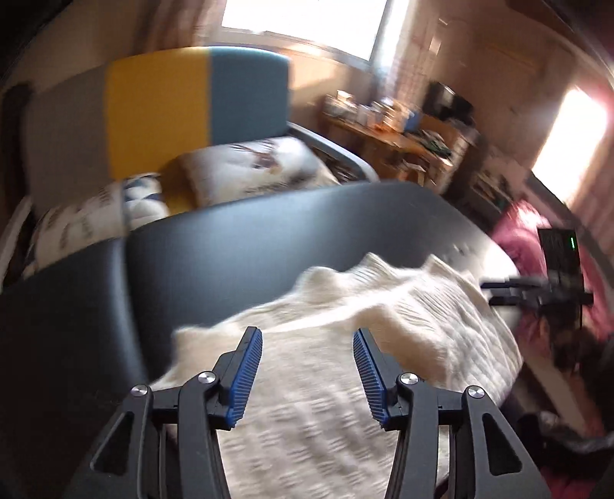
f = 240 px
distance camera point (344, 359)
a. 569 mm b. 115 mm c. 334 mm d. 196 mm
d. 196 mm
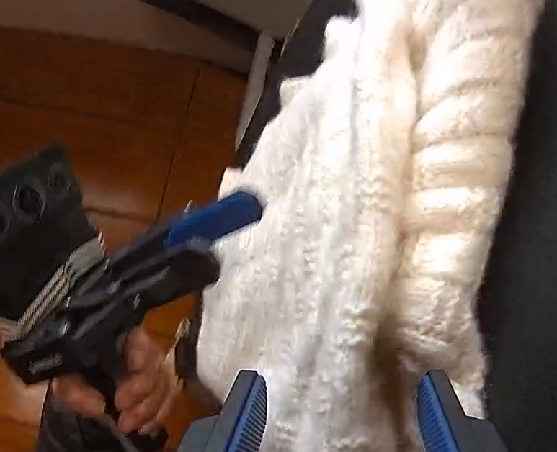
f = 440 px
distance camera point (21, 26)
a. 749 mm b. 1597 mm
b. 1597 mm
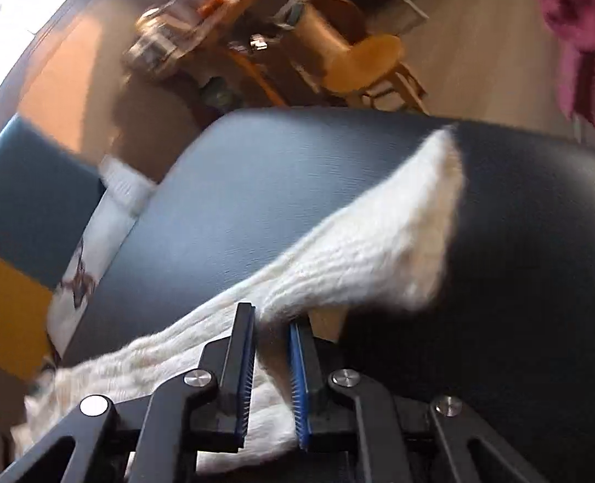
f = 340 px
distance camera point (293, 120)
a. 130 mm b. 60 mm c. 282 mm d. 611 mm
c. 282 mm
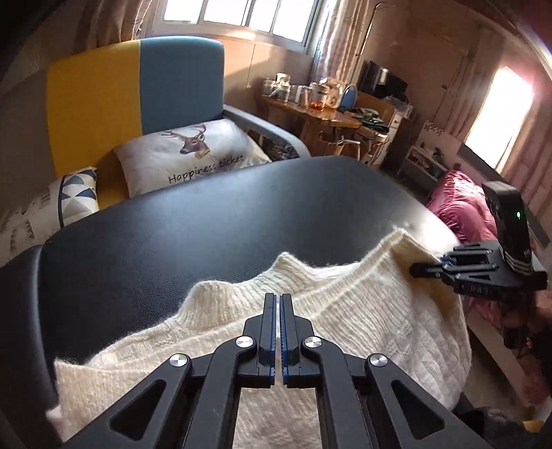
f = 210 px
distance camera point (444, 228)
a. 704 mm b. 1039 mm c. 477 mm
c. 477 mm
